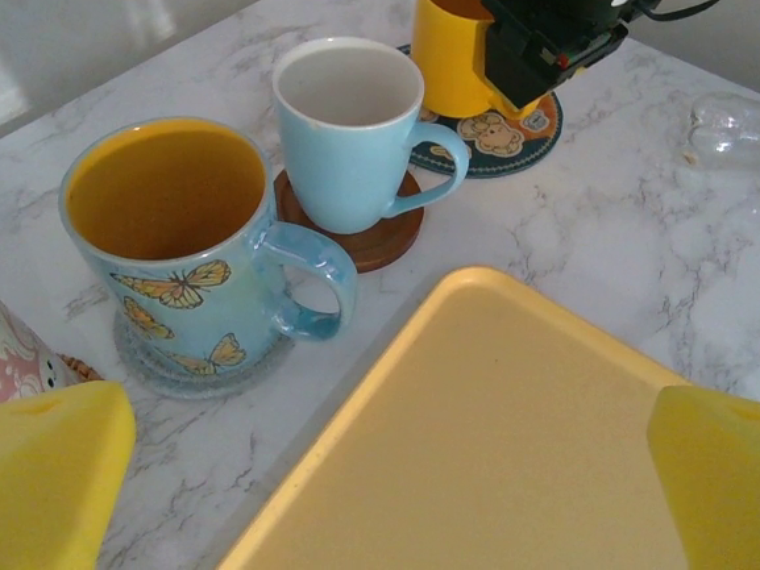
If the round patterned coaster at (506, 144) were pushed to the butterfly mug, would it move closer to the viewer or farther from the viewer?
closer

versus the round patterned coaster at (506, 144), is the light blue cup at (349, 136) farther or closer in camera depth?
closer

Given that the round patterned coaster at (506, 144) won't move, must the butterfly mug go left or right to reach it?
right

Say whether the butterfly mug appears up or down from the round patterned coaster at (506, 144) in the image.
down

